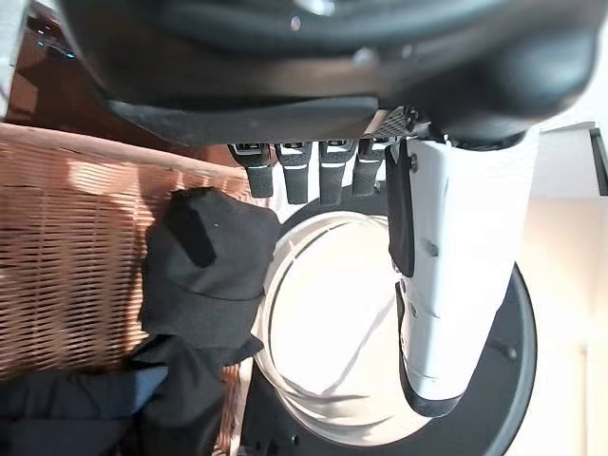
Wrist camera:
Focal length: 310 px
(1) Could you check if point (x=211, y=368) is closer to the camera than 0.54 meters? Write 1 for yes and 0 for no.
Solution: 1
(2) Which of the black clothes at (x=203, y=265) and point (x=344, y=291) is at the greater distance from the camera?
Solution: Point (x=344, y=291)
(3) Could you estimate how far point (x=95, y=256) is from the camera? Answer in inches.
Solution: Roughly 10 inches
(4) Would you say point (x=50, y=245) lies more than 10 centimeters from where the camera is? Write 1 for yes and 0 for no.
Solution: 1
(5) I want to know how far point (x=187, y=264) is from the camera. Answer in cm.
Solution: Roughly 26 centimeters
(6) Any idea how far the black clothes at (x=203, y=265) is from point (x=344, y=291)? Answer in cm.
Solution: Roughly 23 centimeters
